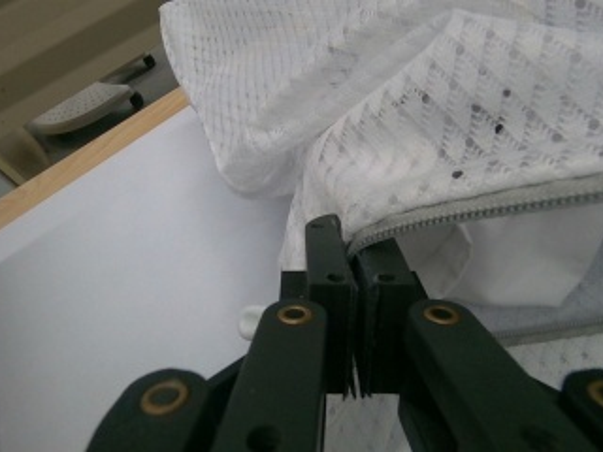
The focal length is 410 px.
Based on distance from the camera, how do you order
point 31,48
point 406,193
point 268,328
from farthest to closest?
point 31,48, point 406,193, point 268,328

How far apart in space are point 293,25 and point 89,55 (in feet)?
3.97

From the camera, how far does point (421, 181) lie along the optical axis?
0.296 feet

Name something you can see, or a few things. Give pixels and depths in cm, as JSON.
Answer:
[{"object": "bag", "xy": [487, 123], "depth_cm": 8.8}]

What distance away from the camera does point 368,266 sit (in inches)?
3.32

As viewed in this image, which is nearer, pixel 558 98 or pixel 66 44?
pixel 558 98

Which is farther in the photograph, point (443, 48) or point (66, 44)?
point (66, 44)

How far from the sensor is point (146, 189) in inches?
10.13

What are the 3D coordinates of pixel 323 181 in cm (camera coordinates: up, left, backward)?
(1.3, -0.6, -11.7)

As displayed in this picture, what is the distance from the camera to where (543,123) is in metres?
0.08

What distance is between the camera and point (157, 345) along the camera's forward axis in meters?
0.18

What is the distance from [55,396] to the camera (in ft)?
0.60

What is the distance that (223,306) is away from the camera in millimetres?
185

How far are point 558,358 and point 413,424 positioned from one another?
78mm

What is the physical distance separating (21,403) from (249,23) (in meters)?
0.20

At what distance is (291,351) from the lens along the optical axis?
6.1cm

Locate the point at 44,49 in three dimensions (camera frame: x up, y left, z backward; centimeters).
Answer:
(46.7, 68.1, -107.4)

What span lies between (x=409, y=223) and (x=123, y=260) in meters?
0.18
